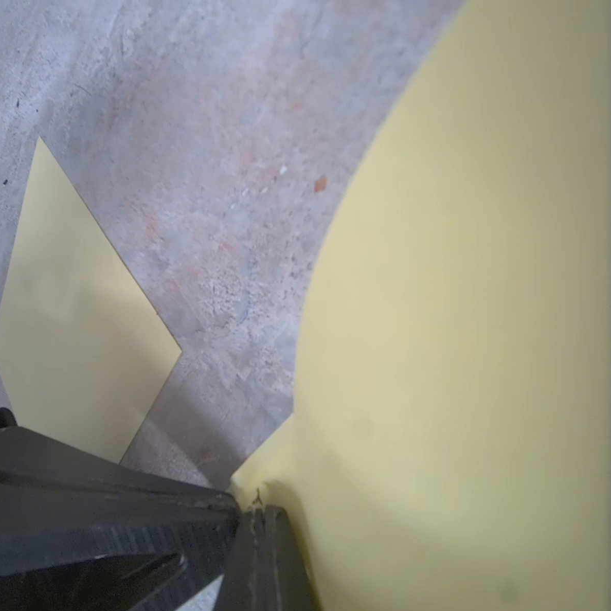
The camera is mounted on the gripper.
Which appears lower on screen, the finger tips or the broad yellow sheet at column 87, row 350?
The finger tips
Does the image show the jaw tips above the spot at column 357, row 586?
Yes
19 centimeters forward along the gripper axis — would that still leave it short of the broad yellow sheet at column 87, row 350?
No
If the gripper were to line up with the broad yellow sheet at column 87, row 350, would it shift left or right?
left
